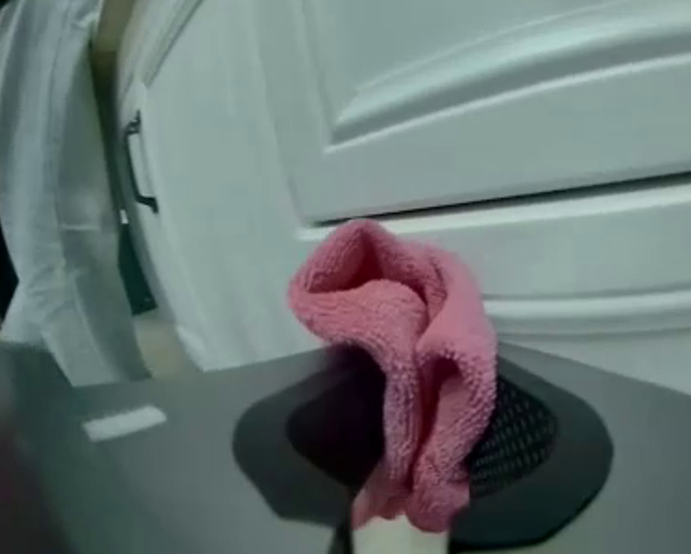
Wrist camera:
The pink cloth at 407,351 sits 3 inches from the camera.
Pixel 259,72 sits 5 inches from the camera.
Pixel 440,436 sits 3 inches from the camera.
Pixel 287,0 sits 4 inches from the camera.
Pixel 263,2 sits 4 inches from the camera.
